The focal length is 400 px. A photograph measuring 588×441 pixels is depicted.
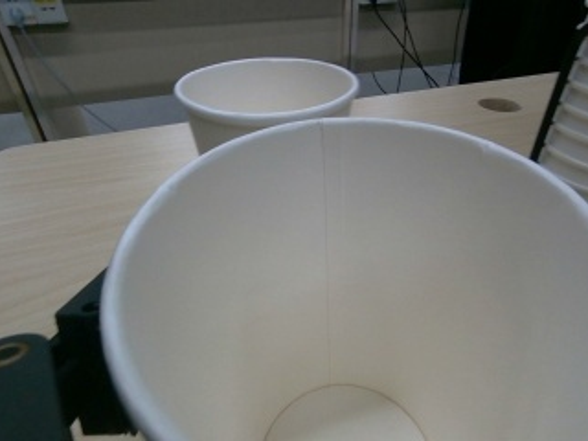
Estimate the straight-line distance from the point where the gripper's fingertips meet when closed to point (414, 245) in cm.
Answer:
1.8

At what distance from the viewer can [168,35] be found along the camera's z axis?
1421mm

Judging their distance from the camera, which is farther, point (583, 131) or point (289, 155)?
point (583, 131)

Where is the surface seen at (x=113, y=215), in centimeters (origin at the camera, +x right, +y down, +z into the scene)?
(-13.3, -0.3, 30.1)

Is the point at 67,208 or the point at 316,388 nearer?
the point at 316,388

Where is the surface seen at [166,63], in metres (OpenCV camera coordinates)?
(-0.462, -0.572, 1.471)

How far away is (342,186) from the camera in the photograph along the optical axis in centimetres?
10.9

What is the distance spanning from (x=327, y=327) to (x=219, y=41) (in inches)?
60.63

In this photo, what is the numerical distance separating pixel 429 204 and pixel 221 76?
0.159 metres

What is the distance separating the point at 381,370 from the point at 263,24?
61.68 inches

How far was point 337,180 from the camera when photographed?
108mm

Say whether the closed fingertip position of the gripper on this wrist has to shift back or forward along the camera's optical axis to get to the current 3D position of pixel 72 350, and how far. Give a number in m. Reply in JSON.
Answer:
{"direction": "back", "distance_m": 0.044}

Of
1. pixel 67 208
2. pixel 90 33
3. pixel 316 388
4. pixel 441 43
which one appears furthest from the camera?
pixel 441 43

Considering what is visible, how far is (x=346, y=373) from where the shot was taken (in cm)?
15.8

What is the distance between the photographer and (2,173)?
0.362 meters

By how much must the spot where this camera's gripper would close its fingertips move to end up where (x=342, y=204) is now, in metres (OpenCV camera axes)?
(-0.002, -0.012, -0.001)

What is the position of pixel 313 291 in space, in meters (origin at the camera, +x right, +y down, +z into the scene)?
(0.006, 0.023, 0.129)

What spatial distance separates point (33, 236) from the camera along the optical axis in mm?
284

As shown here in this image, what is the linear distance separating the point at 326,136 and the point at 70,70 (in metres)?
1.585

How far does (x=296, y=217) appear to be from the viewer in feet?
0.363

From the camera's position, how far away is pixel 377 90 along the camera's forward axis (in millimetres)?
1763

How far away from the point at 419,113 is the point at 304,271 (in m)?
0.386

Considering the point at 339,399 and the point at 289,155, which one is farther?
the point at 339,399

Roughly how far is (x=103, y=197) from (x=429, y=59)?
173.9cm

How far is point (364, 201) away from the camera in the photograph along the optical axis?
0.110 m

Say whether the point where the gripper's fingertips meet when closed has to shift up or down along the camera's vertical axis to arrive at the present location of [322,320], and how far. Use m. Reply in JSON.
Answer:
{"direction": "down", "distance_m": 0.027}

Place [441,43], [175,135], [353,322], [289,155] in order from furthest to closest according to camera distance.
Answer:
[441,43], [175,135], [353,322], [289,155]
